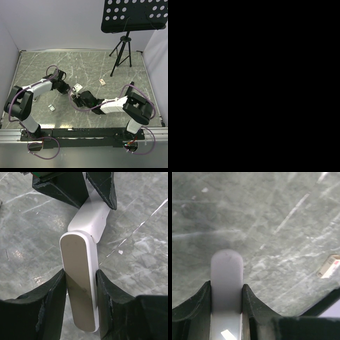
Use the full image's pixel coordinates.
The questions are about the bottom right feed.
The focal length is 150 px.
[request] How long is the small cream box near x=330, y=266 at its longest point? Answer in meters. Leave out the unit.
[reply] 0.057
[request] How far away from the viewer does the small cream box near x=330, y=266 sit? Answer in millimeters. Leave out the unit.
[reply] 311
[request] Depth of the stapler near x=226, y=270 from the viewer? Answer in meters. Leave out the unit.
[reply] 0.128
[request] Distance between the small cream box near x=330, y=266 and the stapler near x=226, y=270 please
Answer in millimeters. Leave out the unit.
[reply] 271
